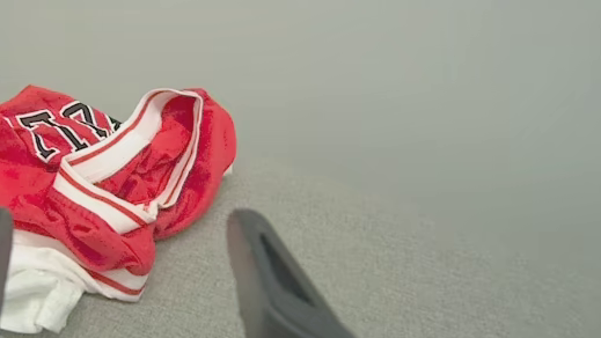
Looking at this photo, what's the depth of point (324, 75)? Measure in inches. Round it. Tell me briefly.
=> 31 inches from the camera.
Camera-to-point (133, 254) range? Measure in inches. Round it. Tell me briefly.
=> Roughly 11 inches.
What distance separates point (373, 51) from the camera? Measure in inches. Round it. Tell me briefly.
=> Depth: 31 inches.
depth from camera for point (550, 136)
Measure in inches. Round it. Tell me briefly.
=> Estimated at 31 inches.
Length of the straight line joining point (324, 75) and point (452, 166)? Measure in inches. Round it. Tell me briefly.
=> The distance is about 8 inches.
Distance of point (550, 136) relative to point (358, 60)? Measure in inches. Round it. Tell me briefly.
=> Around 9 inches, point to point.
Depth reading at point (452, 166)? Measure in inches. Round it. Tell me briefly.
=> It's 32 inches away.
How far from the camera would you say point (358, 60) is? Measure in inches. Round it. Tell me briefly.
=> I'd estimate 31 inches.
